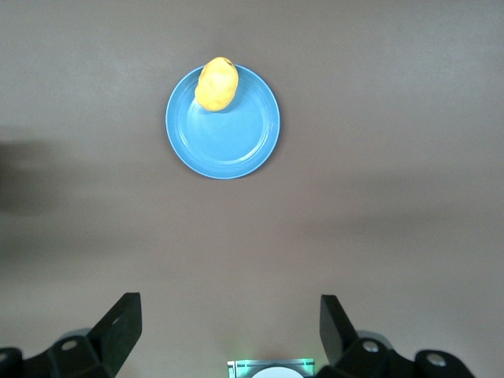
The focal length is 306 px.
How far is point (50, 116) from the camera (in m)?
0.552
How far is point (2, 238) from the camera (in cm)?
61.1
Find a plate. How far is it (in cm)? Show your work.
Pixel: (235, 142)
Endpoints: (166, 124), (280, 119)
Span in the image = √((280 - 166)² + (124 - 119)²) = 114 px
True span ≈ 20.0 cm
Depth = focal length · true span / span in the image = 306 · 20.0 / 114 = 53.7 cm
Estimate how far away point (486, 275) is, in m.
0.621
